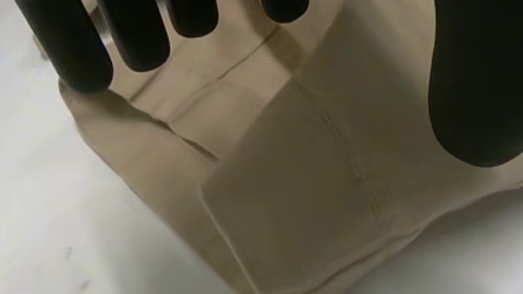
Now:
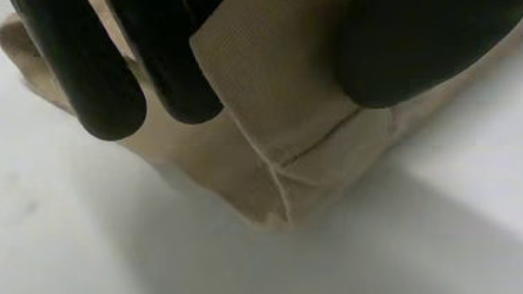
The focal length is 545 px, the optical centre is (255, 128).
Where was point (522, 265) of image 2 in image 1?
out of view
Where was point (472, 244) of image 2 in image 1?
out of view
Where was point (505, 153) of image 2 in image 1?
out of view
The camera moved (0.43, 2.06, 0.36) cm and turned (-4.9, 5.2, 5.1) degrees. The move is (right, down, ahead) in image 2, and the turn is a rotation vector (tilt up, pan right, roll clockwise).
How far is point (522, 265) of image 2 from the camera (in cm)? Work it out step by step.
Same point in image 1: out of view, so can't triangulate
Depth by eye ≈ 13.5 cm
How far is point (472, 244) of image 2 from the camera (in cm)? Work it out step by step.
Same point in image 1: out of view, so can't triangulate
Depth by eye ≈ 14.2 cm
